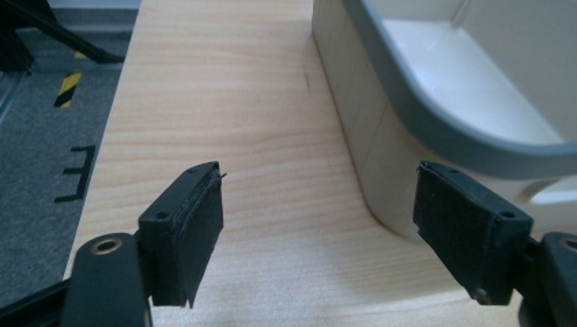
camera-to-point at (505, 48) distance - 27.4 cm
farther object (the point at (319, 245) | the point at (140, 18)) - the point at (140, 18)
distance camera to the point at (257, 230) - 16.4 cm
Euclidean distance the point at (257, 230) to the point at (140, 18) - 24.9 cm
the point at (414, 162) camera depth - 11.4 cm
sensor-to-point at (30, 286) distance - 66.1 cm
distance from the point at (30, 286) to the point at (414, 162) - 87.9 cm
